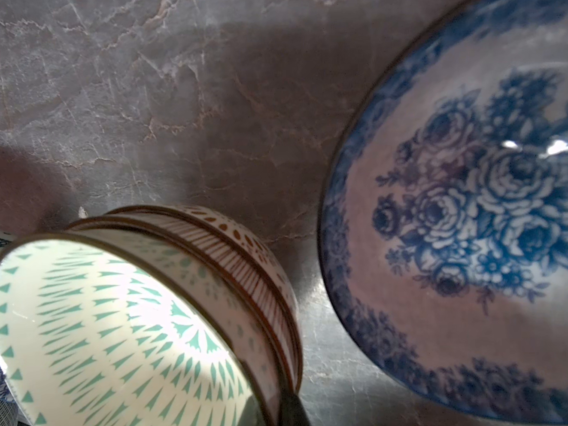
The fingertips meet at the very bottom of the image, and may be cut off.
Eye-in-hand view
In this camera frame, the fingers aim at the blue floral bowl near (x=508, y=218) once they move up.
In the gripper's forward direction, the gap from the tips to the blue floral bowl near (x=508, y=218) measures 48 mm.
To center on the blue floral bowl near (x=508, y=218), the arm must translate right.
